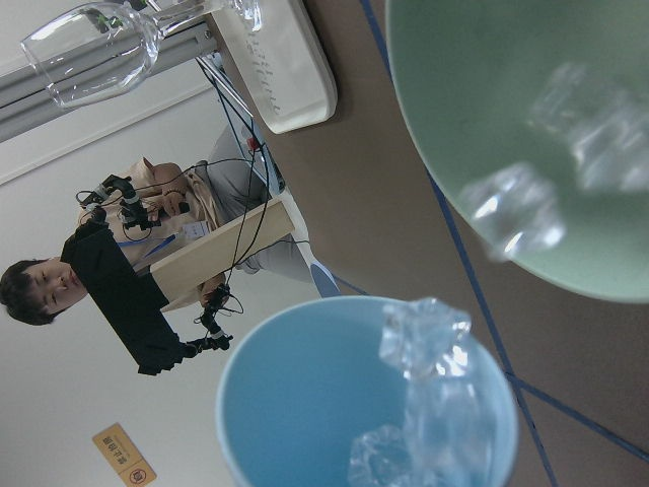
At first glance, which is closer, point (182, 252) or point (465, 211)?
point (465, 211)

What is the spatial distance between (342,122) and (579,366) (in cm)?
25.9

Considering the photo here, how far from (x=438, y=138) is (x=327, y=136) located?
26.7 cm

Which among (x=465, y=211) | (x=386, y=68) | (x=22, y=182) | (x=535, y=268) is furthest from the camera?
(x=22, y=182)

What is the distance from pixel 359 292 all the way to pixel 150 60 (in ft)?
1.26

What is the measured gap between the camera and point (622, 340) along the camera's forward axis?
24.1cm

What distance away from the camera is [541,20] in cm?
17.5

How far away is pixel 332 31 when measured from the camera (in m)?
0.34

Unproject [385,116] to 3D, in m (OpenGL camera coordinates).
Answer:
(0.043, 0.093, -0.336)

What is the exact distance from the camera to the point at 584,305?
0.830 ft

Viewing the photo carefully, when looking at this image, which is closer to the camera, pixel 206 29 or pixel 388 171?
pixel 388 171

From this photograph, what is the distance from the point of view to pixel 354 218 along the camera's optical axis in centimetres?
50.8

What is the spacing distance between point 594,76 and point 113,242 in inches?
46.97

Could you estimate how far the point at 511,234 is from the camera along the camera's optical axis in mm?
186

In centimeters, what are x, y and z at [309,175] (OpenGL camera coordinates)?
(-1.8, 8.6, -56.9)

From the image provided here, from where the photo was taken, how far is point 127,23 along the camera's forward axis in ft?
1.36

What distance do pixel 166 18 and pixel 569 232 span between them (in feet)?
1.32

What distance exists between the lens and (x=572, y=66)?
172 mm

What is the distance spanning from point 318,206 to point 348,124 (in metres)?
0.21

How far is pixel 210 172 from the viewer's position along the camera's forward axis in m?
1.60

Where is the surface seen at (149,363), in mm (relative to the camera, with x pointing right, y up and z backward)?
(-464, -311, -1249)

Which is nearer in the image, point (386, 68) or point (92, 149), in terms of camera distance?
point (386, 68)

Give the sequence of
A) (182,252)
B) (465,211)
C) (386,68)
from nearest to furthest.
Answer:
1. (465,211)
2. (386,68)
3. (182,252)
